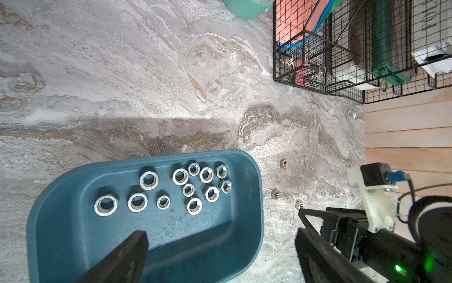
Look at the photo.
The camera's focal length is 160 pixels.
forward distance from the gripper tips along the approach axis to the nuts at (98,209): 7.4cm
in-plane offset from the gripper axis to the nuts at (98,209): left 14.7cm / down 6.1cm
